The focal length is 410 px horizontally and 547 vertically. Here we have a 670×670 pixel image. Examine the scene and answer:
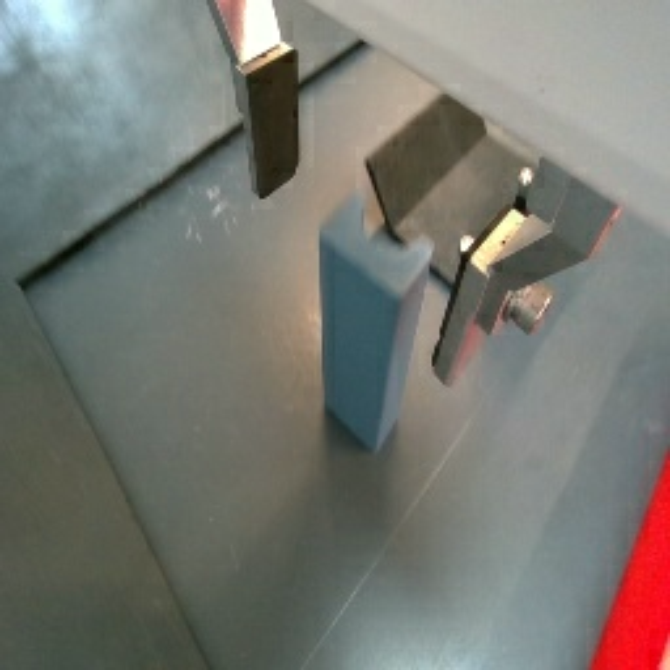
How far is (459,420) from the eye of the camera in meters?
0.23

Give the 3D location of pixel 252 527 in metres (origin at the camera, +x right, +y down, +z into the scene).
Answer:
(-0.038, 0.072, 0.206)

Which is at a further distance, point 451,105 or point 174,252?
point 451,105

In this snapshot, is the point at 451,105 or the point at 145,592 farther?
the point at 451,105

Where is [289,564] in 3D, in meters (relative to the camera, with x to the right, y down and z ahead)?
(-0.018, 0.082, 0.198)

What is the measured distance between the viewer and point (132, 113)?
0.30 m

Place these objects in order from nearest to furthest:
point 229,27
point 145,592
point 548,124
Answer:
point 548,124, point 229,27, point 145,592

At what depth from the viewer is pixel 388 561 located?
19.9 centimetres

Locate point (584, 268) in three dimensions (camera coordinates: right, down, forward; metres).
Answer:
(0.177, -0.036, 0.279)

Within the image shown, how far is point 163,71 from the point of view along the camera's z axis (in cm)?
30.7

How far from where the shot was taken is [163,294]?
27.2 centimetres

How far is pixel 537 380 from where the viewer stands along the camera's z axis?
241 millimetres

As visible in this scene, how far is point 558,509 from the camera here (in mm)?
208

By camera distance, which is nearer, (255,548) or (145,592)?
(145,592)

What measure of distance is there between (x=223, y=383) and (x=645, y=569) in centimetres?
21.9

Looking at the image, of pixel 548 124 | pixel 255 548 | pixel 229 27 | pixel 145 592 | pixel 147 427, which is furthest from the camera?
pixel 147 427

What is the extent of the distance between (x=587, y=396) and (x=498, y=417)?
0.06m

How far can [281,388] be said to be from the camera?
0.24m

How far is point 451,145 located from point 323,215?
107 millimetres

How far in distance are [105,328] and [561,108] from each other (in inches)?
10.49

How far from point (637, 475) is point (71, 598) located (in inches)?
10.68

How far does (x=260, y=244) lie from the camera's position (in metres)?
0.29

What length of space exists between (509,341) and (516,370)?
0.051 feet
